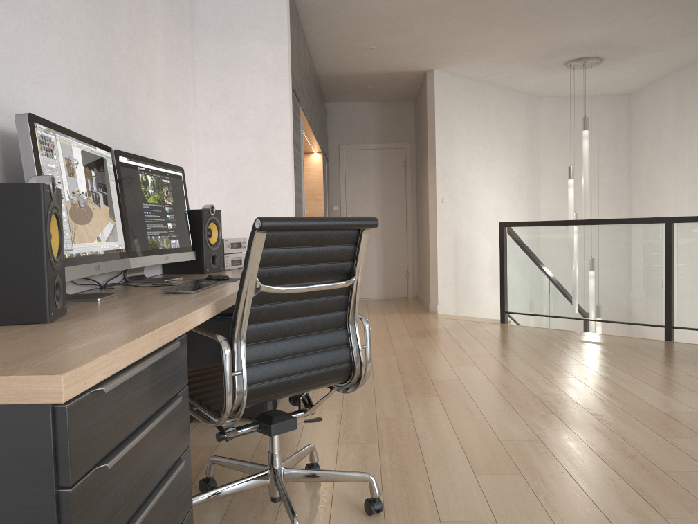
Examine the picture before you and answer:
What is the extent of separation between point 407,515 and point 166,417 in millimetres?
1042

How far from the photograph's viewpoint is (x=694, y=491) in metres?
2.17

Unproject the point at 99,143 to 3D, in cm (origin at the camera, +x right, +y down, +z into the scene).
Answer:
(-89, -42, 218)

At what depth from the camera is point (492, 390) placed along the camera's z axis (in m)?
3.57

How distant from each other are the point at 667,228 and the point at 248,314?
428cm

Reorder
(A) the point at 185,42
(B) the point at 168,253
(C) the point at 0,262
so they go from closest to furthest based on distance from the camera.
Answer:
(C) the point at 0,262, (B) the point at 168,253, (A) the point at 185,42

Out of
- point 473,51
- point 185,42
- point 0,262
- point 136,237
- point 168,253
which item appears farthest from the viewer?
point 473,51

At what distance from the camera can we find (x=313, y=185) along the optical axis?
23.7ft

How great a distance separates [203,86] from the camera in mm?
3852

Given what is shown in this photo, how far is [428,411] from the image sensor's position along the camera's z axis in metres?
3.20

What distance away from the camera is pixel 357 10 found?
4.88 meters

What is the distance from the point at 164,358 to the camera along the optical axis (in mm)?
1344

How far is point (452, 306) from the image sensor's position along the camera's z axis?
706cm

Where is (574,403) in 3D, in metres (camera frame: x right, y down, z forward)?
(1.21, 0.76, 3.28)

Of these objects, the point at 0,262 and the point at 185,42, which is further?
the point at 185,42

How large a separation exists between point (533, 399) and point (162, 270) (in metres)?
2.12

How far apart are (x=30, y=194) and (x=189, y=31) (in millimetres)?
2713

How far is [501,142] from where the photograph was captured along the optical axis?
25.3ft

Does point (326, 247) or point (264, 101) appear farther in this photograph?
point (264, 101)

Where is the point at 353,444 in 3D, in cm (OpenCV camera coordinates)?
(2, 81, 274)

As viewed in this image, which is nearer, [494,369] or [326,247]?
[326,247]

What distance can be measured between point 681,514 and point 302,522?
4.05ft

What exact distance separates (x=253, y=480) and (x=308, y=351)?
1.52 feet
